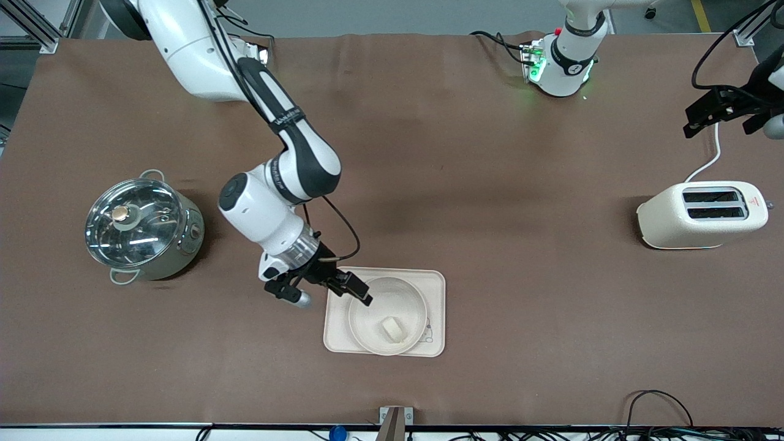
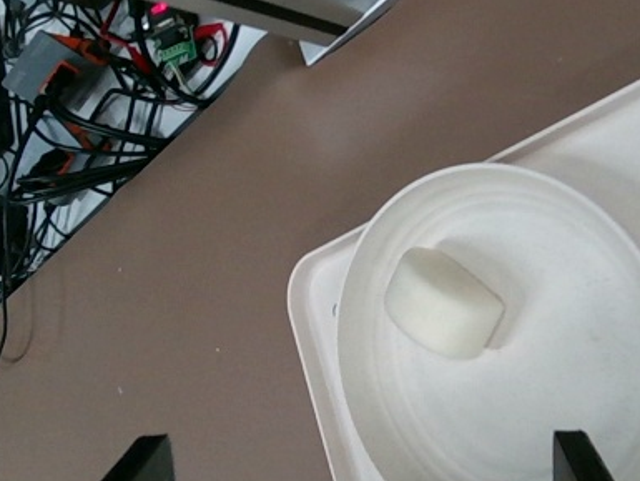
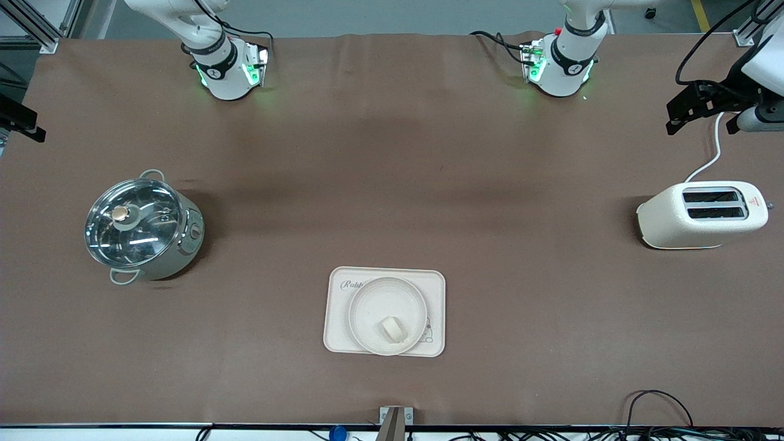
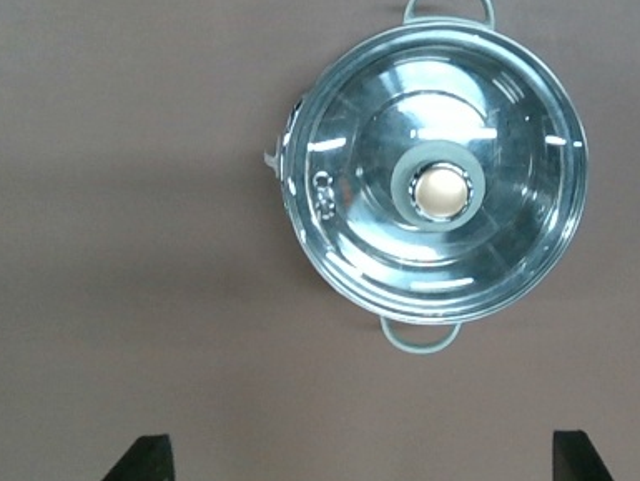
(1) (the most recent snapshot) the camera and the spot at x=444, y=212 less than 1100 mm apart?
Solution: yes
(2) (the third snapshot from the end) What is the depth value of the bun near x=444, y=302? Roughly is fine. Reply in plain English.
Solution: The z-distance from the camera to the bun near x=444, y=302 is 323 mm.
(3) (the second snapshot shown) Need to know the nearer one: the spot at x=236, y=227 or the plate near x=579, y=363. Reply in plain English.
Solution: Between the spot at x=236, y=227 and the plate near x=579, y=363, the one that comes first in depth is the plate near x=579, y=363.
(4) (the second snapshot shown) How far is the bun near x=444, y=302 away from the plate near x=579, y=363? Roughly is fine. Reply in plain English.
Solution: The bun near x=444, y=302 and the plate near x=579, y=363 are 74 mm apart.
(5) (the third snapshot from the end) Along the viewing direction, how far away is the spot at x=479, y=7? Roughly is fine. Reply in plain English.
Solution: The spot at x=479, y=7 is at a depth of 344 mm.
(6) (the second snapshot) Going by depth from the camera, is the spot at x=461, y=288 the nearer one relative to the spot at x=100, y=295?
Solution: yes
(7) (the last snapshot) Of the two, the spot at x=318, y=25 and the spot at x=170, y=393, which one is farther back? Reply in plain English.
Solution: As for the spot at x=318, y=25 and the spot at x=170, y=393, the farther away is the spot at x=170, y=393.
